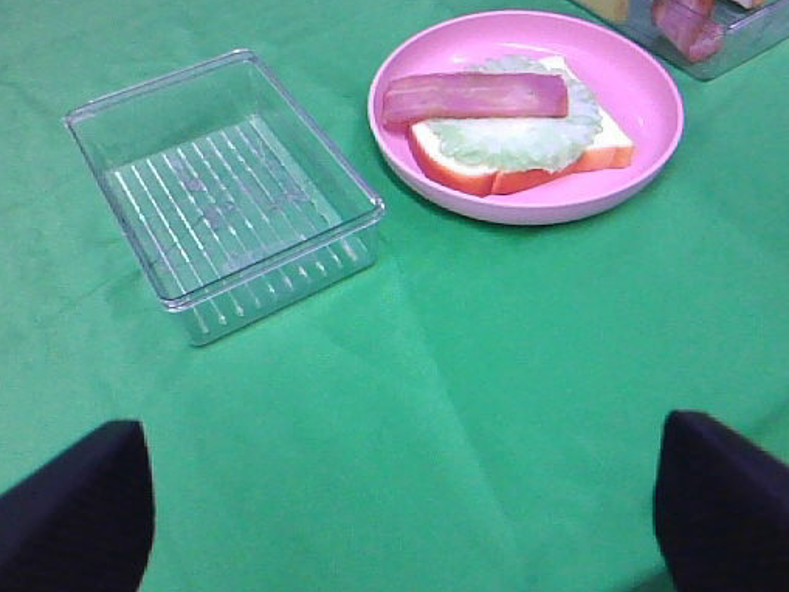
Query: How far ahead of your fingertips is the reddish bacon strip at (441, 93), counting only the way the gripper faces? Answer in centimeters. Tell me briefly.
Result: Roughly 43.3 cm ahead of the tips.
Query: Where is the reddish bacon strip at (441, 93) left-right relative to the gripper fingers, and how far? Answer in centimeters. Tell me briefly.
Result: My estimate is 3.4 cm right.
